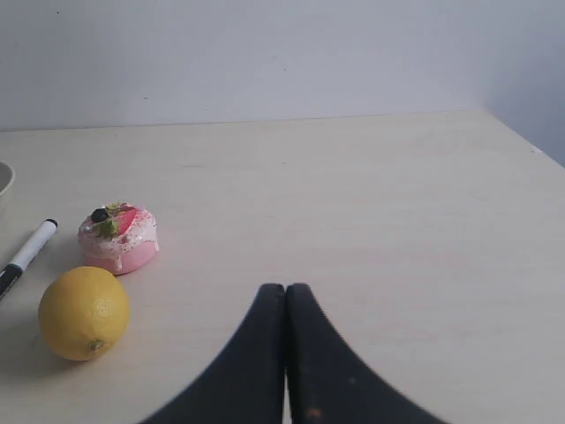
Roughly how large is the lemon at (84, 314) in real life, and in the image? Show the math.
Actual span ≈ 5.8 cm
Opposite edges: (57, 279), (110, 348)
Span in the image = √((110 - 57)² + (348 - 279)²) = 87 px
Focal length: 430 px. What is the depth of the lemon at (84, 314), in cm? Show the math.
Depth = focal length × actual span / span in the image = 430 × 5.8 / 87 = 28.7 cm
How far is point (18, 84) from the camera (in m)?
0.629
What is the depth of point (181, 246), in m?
0.413
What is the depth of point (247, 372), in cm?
7.5
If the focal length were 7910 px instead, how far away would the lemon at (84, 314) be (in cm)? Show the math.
Depth = focal length × actual span / span in the image = 7910 × 5.8 / 87 = 527.3 cm
